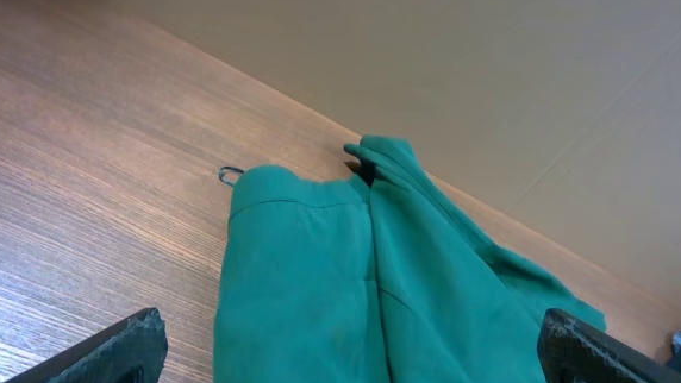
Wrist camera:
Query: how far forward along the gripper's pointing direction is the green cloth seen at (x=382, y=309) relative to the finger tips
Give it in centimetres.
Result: ~16.8 centimetres
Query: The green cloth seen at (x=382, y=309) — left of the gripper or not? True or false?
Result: false
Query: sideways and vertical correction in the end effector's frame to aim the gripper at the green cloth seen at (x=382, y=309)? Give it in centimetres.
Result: 2.3 centimetres right and 15.1 centimetres down
